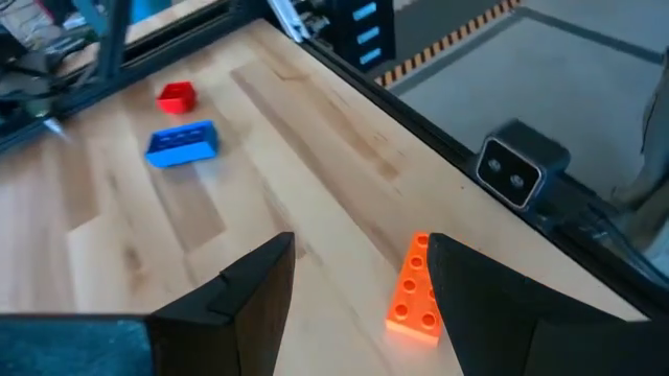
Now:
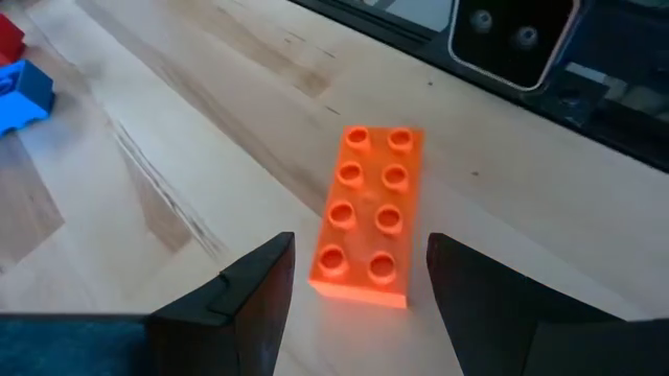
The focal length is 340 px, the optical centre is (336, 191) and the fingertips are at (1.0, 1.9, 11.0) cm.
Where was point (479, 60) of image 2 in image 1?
[492, 183]
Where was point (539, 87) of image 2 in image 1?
[524, 207]
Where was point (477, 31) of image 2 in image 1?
[492, 169]
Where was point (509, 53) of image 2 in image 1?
[509, 186]
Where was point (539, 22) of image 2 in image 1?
[524, 176]
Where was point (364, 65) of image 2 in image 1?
[423, 166]
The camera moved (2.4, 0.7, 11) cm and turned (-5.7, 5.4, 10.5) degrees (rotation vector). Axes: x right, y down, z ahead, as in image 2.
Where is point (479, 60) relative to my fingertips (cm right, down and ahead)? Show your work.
In image 1: (492, 183)
Lens distortion: small
Corrected for the turn = (492, 183) rotated by (5.7, -5.4, -10.5) degrees = (449, 125)
Shift in y = 125 - 60 = 65 px
Pixels from centre = 125 - 191 = -66 px
Depth = (focal length * move down - pixels from centre * move ahead) / shift = (340 * 0.7 - (-66) * 11) / 65 = (238 - (-726)) / 65 = 964 / 65 = 14.8 cm
Right of the camera = (x - centre x) * depth / focal length = (479 - 336) * 14.8 / 340 = 6.2 cm
Down from the camera = (y - centre y) * depth / focal length = (60 - 191) * 14.8 / 340 = -5.7 cm
From the fingertips = (right, down, depth) - fingertips = (6.2, -5.7, 14.8) - (1.0, 1.9, 11.0) = (5.2, -7.6, 3.8) cm
Would closing now pinch that exact spot? no
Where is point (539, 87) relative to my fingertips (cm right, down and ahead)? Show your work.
In image 1: (524, 207)
Lens distortion: small
Corrected for the turn = (524, 207) rotated by (5.7, -5.4, -10.5) degrees = (482, 143)
Shift in x = 482 - 539 = -57 px
Pixels from centre = 482 - 336 = 146 px
Depth = (focal length * move right - pixels from centre * move ahead) / shift = (340 * 2.4 - 146 * 11) / (-57) = (816 - 1606) / (-57) = -790 / (-57) = 13.9 cm
Right of the camera = (x - centre x) * depth / focal length = (539 - 336) * 13.9 / 340 = 8.3 cm
Down from the camera = (y - centre y) * depth / focal length = (87 - 191) * 13.9 / 340 = -4.3 cm
From the fingertips = (right, down, depth) - fingertips = (8.3, -4.3, 13.9) - (1.0, 1.9, 11.0) = (7.3, -6.2, 2.9) cm
Would closing now pinch that exact spot? no
